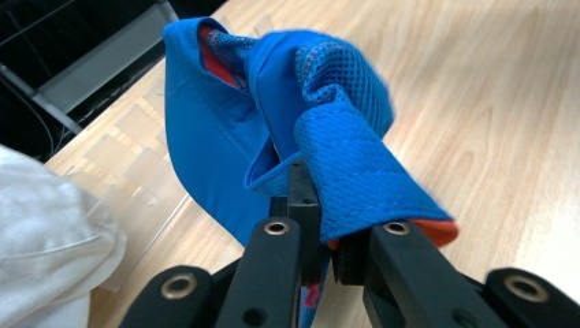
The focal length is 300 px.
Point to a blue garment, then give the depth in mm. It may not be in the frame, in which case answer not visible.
x=211, y=137, 176 mm
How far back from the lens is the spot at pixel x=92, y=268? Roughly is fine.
184 mm
